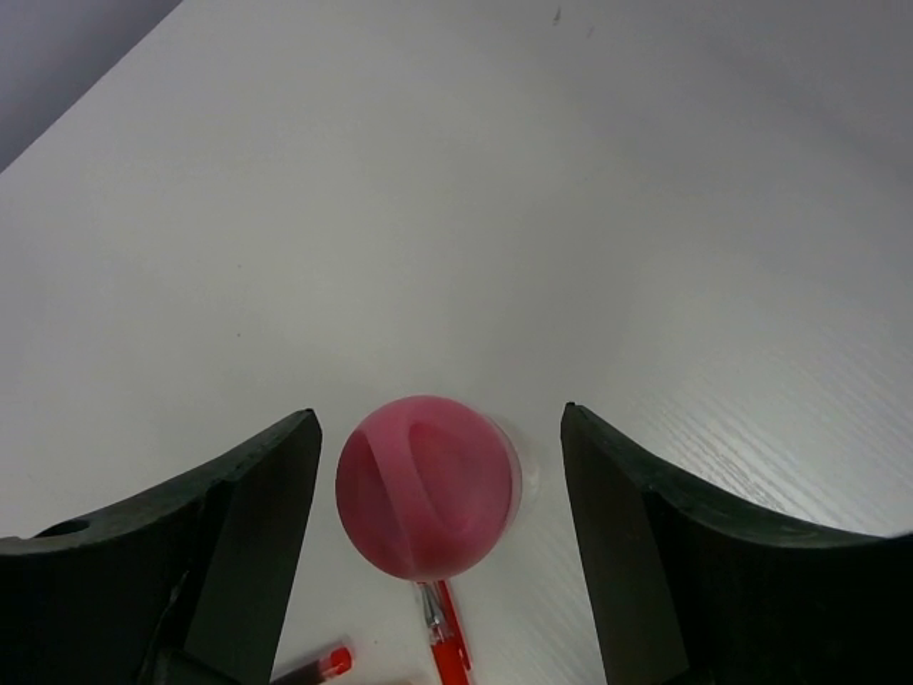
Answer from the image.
<question>Please report the distance between the fingertips and the red pen located at (445,635). Report lengths in mm. Spell it out.</question>
<answer>one hundred twenty-five millimetres</answer>
